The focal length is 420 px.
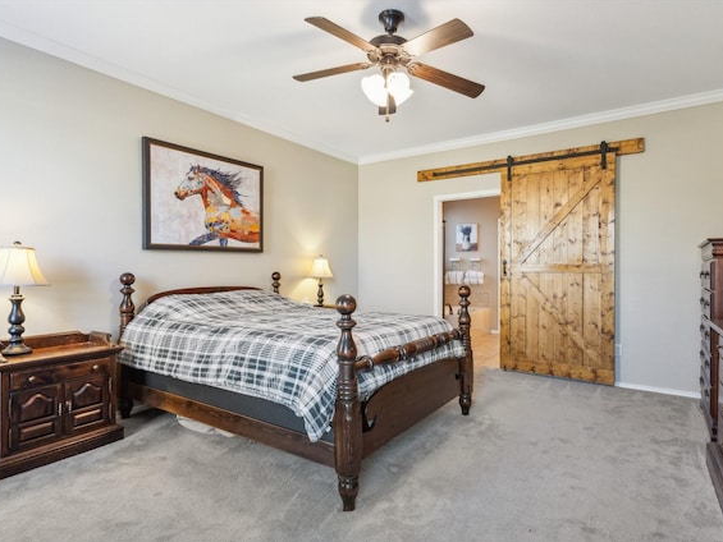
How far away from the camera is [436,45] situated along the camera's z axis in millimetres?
2221

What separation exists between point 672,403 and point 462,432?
2000 millimetres

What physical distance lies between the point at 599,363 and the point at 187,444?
145 inches

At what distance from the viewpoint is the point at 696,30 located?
100 inches

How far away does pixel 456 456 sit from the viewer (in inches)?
98.9

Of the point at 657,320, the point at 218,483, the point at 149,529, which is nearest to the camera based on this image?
the point at 149,529

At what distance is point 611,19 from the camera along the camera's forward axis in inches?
96.7

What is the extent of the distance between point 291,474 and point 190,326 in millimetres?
1208

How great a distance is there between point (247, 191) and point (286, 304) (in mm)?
1211

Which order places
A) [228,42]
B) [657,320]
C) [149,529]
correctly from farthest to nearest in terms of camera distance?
[657,320] → [228,42] → [149,529]

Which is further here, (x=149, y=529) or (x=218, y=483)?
(x=218, y=483)

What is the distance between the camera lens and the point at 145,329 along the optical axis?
9.99 feet

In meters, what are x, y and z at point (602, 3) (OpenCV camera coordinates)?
(1.36, -1.51, 2.30)

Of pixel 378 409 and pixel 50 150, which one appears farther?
pixel 50 150

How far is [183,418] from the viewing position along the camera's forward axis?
3.15m

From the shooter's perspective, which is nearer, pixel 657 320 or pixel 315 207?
pixel 657 320

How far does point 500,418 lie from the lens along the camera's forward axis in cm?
313

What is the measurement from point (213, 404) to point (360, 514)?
1.17m

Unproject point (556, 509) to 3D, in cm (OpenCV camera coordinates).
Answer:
(93, 114, 196)

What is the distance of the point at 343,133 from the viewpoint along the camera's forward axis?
4677mm

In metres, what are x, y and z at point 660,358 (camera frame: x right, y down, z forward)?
(2.76, 0.81, 3.75)

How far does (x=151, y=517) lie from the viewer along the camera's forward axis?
1.96 meters

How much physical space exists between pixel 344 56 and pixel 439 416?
275 centimetres
